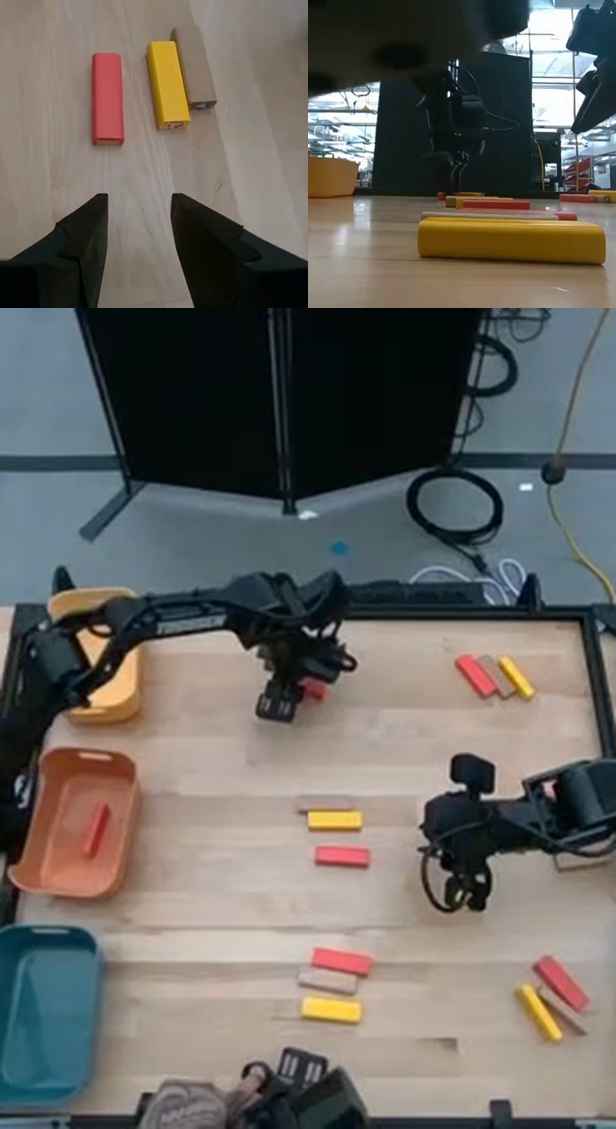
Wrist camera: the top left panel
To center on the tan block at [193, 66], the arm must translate right.
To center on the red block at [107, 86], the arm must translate left.
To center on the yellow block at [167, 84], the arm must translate right.
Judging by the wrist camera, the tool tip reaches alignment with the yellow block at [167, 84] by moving up.
